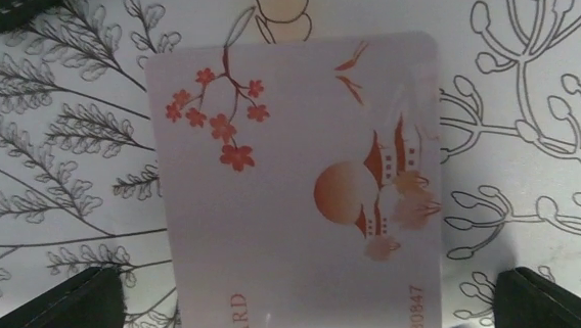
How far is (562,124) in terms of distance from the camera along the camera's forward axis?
8.3 centimetres

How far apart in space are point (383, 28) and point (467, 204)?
0.040 meters

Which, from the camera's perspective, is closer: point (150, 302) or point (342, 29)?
point (342, 29)

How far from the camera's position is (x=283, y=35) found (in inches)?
3.13

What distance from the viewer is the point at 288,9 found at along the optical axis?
7.8cm

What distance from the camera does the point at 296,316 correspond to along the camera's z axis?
0.317 ft

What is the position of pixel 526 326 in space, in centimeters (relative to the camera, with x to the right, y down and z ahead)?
(4.5, 3.1, 8.5)

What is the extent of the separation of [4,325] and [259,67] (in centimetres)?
5.8

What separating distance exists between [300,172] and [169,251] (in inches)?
1.34

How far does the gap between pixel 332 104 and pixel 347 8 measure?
0.018 metres

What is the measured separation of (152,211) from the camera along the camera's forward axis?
94mm

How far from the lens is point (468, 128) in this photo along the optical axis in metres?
0.084

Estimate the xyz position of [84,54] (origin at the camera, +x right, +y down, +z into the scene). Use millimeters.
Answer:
(-38, -20, 82)

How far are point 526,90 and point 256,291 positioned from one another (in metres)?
0.067

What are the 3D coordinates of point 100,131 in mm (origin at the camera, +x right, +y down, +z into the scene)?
(-37, -7, 87)

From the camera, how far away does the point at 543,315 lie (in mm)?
78

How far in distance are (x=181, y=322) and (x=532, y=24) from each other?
90 millimetres

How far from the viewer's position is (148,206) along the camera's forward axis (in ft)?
0.306

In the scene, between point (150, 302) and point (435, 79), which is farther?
point (150, 302)

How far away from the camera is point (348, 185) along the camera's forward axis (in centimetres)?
8.7
